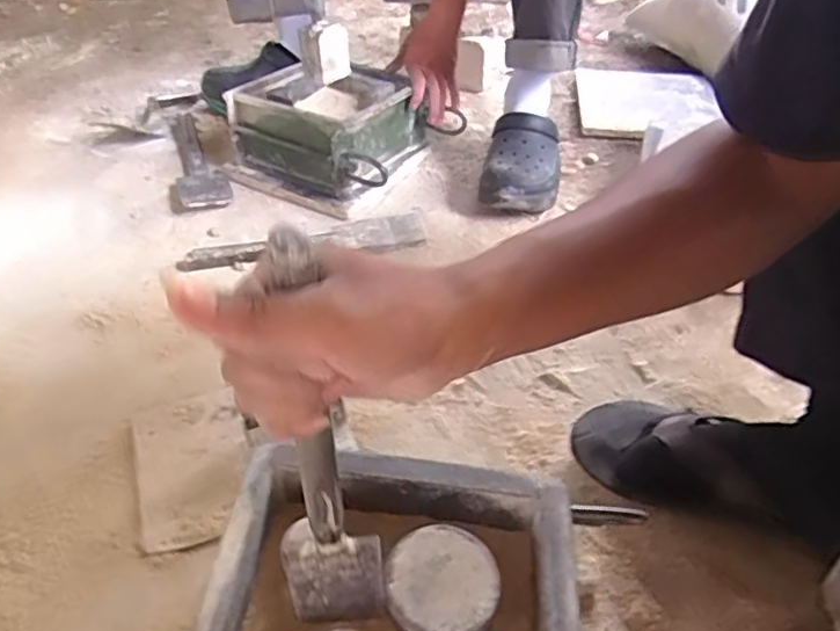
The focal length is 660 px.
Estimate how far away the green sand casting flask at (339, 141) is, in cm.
104.6
